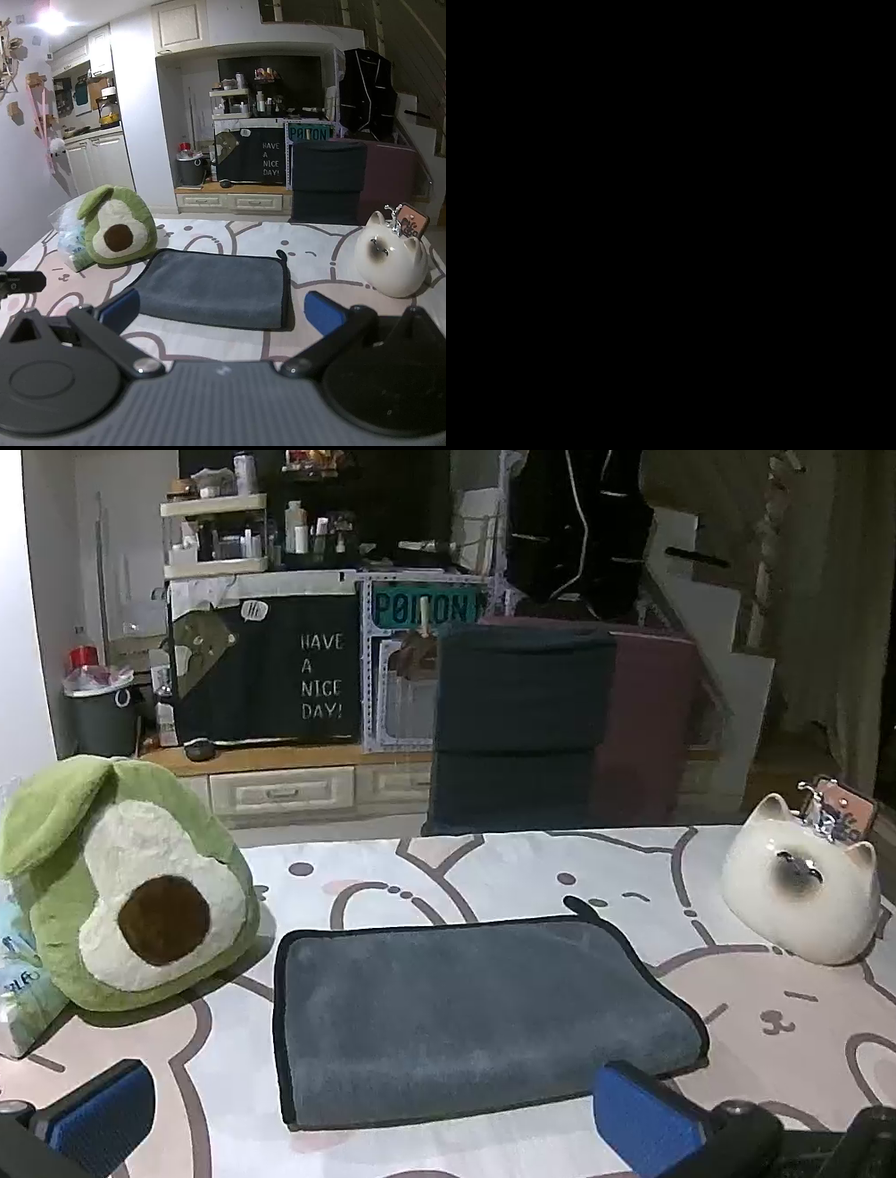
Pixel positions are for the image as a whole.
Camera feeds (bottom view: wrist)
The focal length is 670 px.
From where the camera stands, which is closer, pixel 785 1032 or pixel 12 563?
pixel 785 1032

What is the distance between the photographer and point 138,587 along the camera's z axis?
2186mm

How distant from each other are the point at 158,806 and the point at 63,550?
2.006 meters

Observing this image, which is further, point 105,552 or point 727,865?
point 105,552

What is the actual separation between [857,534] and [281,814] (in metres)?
2.804

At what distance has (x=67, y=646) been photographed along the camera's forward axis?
197.8 centimetres

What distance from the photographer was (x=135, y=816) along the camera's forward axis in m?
0.444

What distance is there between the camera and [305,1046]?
41.0 cm

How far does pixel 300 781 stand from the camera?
7.213 feet

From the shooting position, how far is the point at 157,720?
220.3 cm

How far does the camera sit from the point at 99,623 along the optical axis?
2143 millimetres

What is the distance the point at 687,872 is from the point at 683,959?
158 millimetres

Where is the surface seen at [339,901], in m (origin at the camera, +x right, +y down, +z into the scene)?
(-0.097, 0.079, 0.595)

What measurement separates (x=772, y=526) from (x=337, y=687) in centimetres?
172.5

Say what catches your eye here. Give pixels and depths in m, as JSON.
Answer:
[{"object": "dark chair", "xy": [515, 733], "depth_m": 1.359}, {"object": "dark grey towel", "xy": [470, 1019], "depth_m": 0.458}, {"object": "white cat-shaped ceramic", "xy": [801, 890], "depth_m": 0.559}, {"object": "green avocado plush", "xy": [131, 890], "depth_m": 0.426}]

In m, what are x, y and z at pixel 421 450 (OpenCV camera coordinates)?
(-0.063, -1.332, 2.182)

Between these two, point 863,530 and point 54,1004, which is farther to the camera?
point 863,530

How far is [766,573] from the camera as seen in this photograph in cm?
222.6
